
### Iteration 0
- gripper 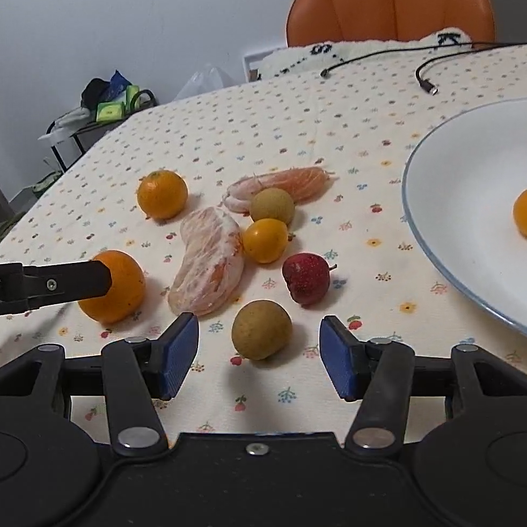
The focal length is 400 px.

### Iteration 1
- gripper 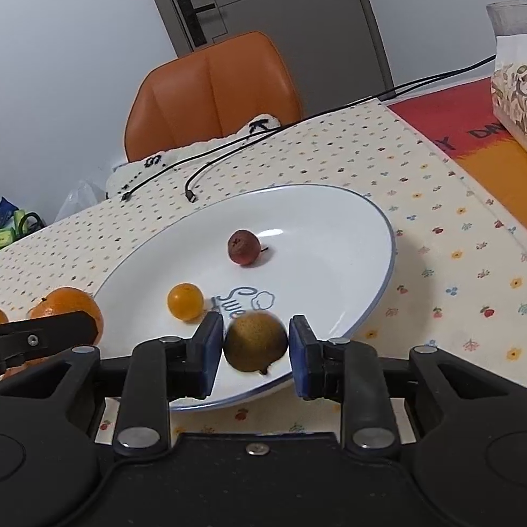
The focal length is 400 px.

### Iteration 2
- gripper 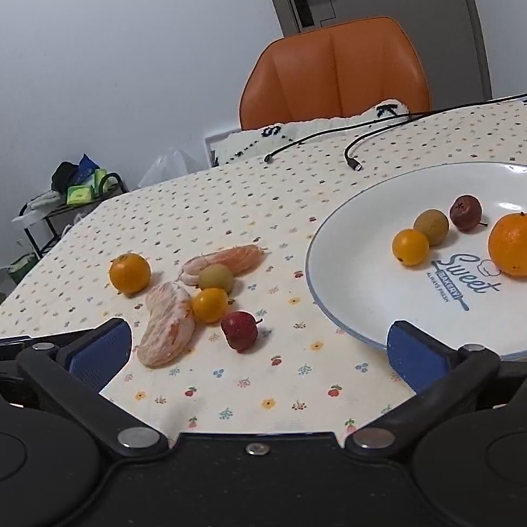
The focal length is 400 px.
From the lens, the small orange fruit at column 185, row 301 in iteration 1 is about 25 centimetres away.
